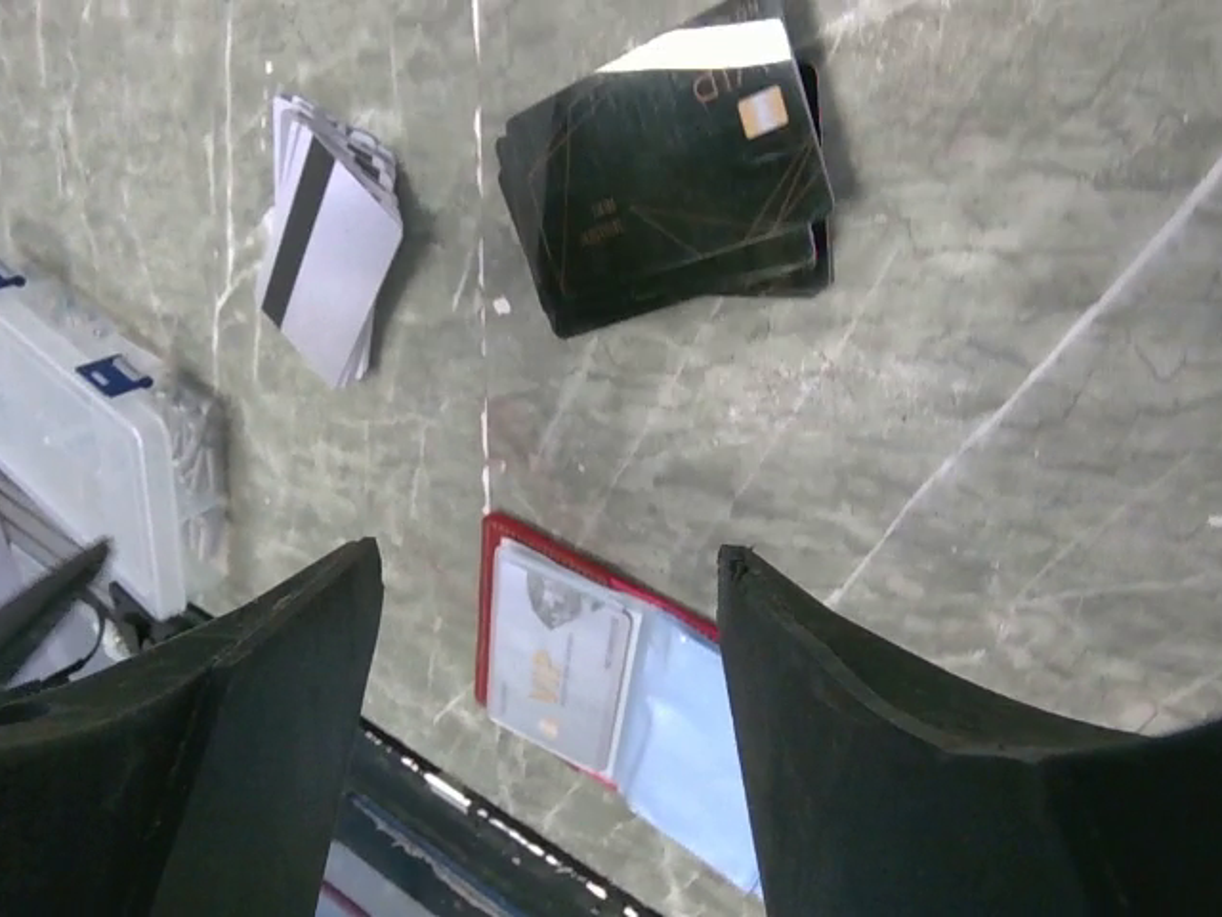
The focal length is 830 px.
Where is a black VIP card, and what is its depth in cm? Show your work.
Position in the image: (663, 163)
Opposite edges: (626, 56), (695, 262)
Size in the image = √((695 − 626)² + (262 − 56)²) = 217 px
Physical size ≈ 5.4 cm
Depth = focal length × physical size ÷ size in the image = 830 × 5.4 ÷ 217 = 20.7 cm
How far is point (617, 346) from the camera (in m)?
0.26
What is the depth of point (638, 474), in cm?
27.1
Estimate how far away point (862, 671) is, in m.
0.09
